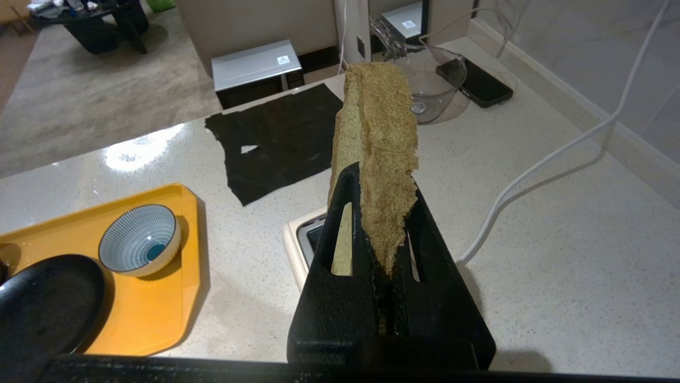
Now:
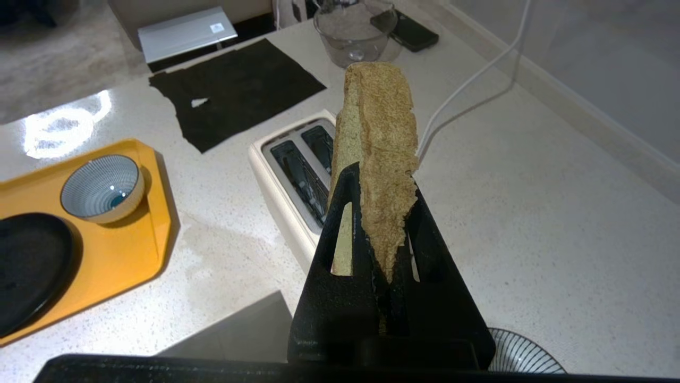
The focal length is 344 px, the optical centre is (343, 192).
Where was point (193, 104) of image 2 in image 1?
[243, 150]
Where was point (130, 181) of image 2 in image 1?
[168, 231]
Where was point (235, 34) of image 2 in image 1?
[299, 66]
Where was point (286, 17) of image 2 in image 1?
[350, 52]
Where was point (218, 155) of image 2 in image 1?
[259, 209]
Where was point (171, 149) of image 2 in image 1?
[215, 198]
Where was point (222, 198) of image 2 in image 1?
[257, 260]
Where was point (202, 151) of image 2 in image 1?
[244, 203]
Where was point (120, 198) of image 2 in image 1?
[157, 248]
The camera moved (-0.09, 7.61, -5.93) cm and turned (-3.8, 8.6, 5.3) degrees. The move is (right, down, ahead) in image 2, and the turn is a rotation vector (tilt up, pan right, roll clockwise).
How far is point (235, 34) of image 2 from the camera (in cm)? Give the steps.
In image 1: (299, 66)
Lens distortion: small
With the camera's turn undone = (299, 66) rotated by (3.8, -8.6, -5.3) degrees = (230, 42)
Parallax in y = 42 - 34 = 8 px, too small to triangulate
Depth ≈ 180.6 cm
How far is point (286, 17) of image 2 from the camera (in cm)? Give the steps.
In image 1: (350, 52)
Lens distortion: small
With the camera's turn undone = (350, 52) rotated by (3.8, -8.6, -5.3) degrees = (283, 25)
Parallax in y = 25 - 17 = 8 px, too small to triangulate
Depth ≈ 199.5 cm
